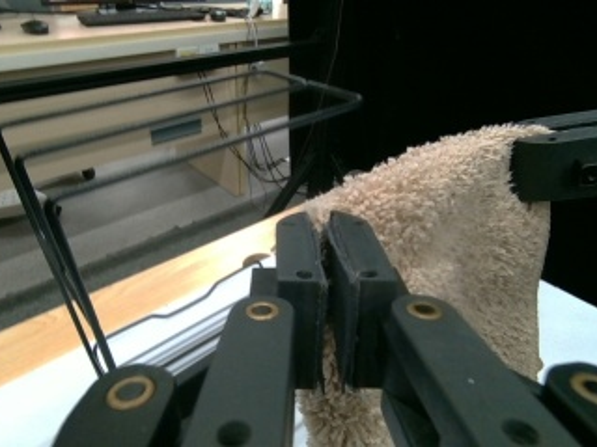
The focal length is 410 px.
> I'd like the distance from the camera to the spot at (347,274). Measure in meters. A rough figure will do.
0.08
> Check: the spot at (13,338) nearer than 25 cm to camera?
No
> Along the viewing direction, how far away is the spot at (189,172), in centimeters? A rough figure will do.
205
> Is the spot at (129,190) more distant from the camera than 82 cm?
Yes
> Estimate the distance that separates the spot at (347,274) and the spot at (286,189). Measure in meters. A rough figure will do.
1.51
